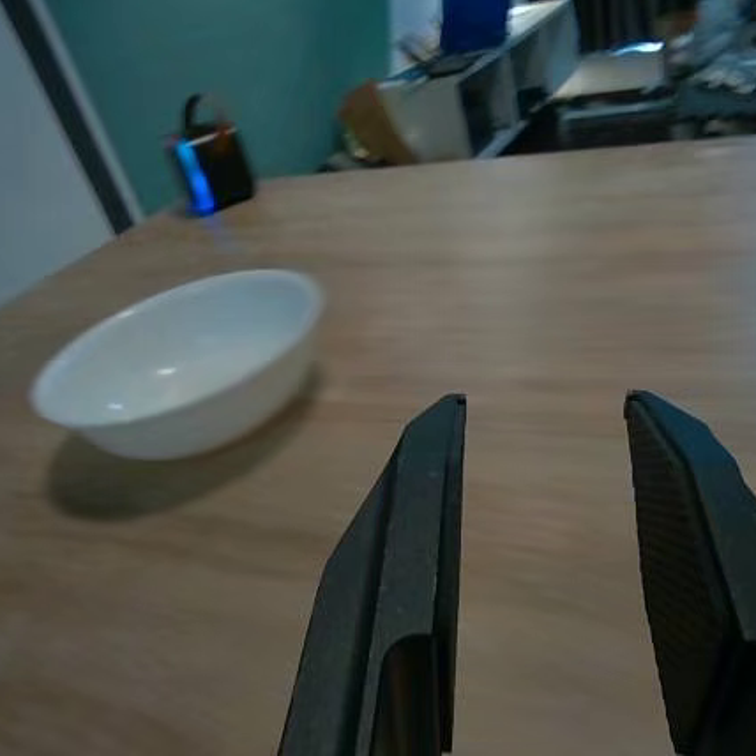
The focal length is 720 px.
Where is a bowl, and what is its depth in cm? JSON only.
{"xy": [182, 361], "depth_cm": 38.9}
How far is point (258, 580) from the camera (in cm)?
26.1
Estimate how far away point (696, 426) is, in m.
0.09
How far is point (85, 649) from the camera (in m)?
0.25
